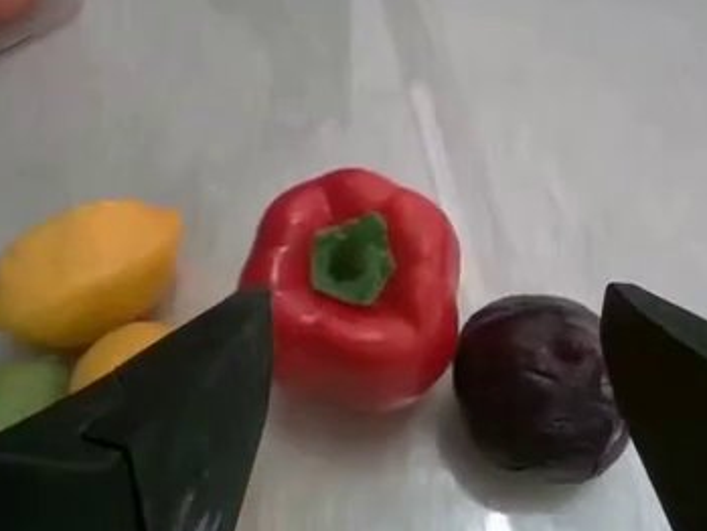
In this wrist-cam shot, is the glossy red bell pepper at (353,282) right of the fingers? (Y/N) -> N.
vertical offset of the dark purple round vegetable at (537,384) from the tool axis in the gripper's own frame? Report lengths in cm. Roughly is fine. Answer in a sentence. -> The TCP, moving up or down in the gripper's own frame to center on the dark purple round vegetable at (537,384), needs to go 7 centimetres down.
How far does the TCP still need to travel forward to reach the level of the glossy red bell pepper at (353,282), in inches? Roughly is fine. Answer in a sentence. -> The forward distance from the fingertips along the gripper's axis to the glossy red bell pepper at (353,282) is 3 inches.
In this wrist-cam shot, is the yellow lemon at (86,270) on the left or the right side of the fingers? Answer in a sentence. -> For alignment with the yellow lemon at (86,270), the direction of travel is left.
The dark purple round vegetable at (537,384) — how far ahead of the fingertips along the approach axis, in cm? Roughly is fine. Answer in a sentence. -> To be level with the dark purple round vegetable at (537,384), the gripper must still advance 8 centimetres.
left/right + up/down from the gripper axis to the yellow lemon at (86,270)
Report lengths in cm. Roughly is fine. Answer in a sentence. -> The in-plane displacement from the gripper axis to the yellow lemon at (86,270) amounts to 12 centimetres left and 5 centimetres down.
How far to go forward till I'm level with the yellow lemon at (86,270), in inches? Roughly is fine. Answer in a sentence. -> Projected onto the approach axis, the distance from the fingertips to the yellow lemon at (86,270) comes to 5 inches.
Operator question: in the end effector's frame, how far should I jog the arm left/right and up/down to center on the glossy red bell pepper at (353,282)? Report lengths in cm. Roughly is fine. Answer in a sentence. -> In the gripper's frame, pointing the fingers straight at the glossy red bell pepper at (353,282) calls for a shift of 2 centimetres left and 4 centimetres down.
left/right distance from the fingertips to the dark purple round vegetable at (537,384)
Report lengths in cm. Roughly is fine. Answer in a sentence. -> Measured left/right from the fingertips, the dark purple round vegetable at (537,384) sits 4 centimetres right.
